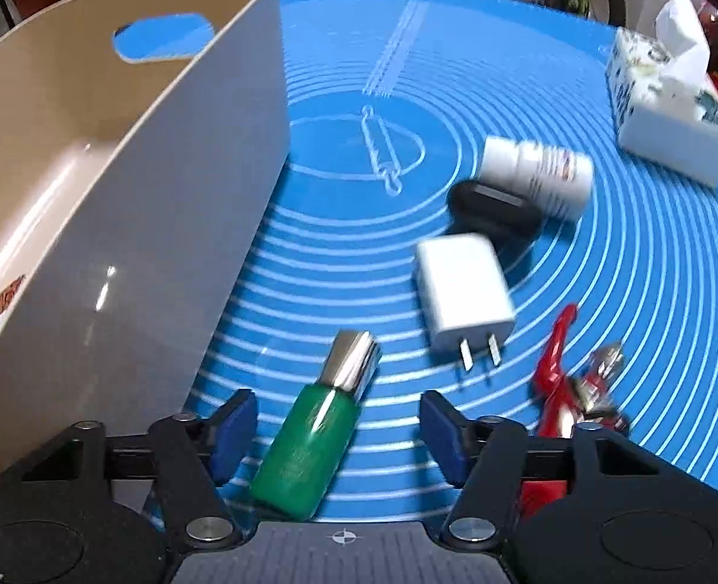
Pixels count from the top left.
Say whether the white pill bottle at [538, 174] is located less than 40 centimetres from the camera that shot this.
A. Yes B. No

A.

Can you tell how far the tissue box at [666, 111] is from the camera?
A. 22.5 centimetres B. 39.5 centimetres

A.

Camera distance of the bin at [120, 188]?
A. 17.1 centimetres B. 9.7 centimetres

B.

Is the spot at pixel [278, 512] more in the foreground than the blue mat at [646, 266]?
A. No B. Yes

B.

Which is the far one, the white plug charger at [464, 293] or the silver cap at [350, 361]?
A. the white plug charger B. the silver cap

A.

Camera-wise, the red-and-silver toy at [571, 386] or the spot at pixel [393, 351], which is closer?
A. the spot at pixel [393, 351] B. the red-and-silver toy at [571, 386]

B.

